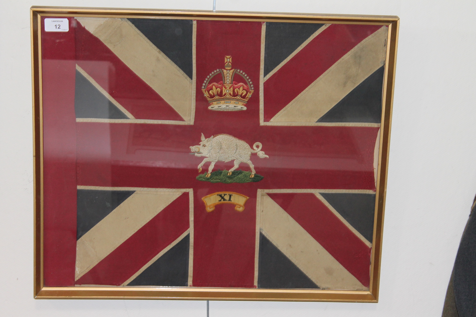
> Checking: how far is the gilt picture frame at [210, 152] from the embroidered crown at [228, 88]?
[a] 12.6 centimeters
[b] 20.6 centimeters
a
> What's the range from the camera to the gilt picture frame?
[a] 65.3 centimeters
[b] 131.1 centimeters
a
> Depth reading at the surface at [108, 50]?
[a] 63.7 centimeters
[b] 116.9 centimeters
a
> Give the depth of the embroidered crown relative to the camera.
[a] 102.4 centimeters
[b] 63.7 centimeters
b
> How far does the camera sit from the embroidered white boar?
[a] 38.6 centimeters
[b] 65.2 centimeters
b
